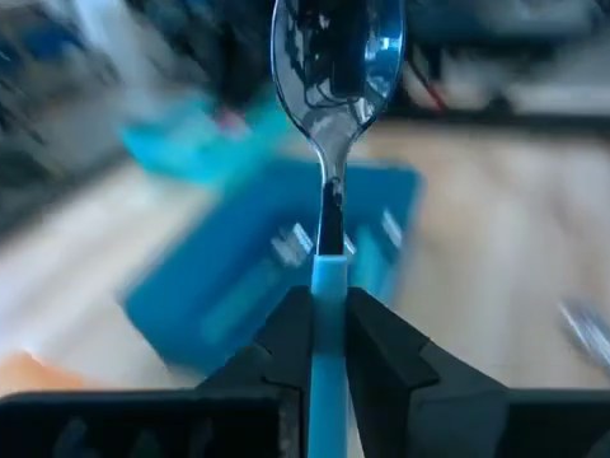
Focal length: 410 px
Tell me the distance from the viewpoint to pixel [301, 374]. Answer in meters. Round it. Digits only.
0.06
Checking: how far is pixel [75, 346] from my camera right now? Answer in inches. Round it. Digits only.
14
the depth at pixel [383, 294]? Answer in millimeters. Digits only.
371
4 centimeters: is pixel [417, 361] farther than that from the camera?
Yes
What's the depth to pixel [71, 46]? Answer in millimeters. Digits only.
4267
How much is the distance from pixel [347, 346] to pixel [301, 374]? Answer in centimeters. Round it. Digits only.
4
